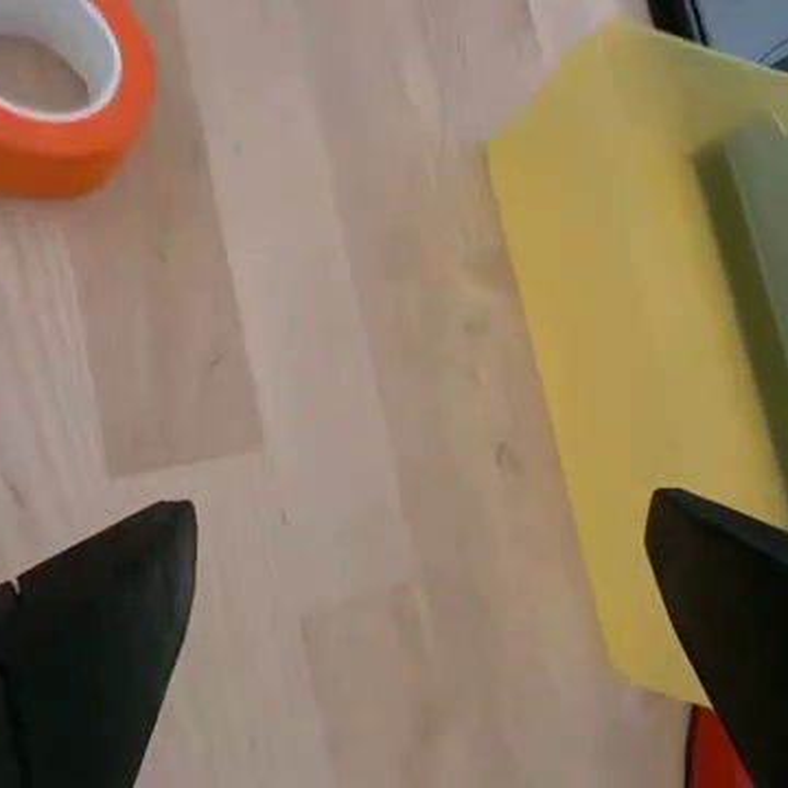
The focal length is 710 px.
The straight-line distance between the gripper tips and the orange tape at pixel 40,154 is 5.3 in.
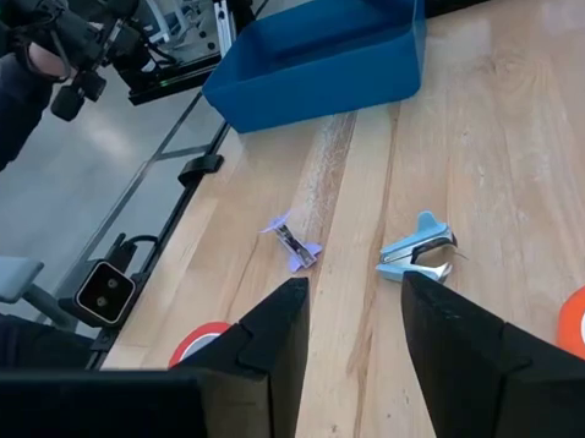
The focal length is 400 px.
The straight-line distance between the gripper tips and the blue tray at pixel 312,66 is 13.4 in.
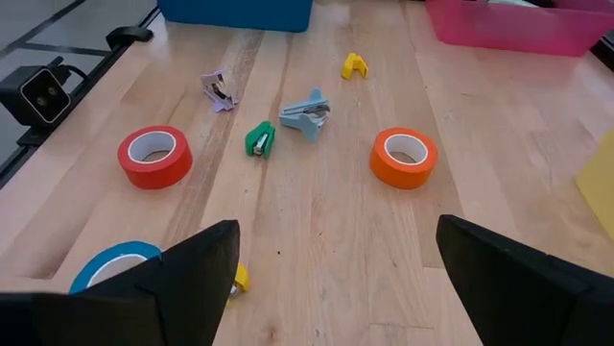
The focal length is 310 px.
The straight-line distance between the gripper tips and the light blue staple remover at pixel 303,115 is 9.0 in.
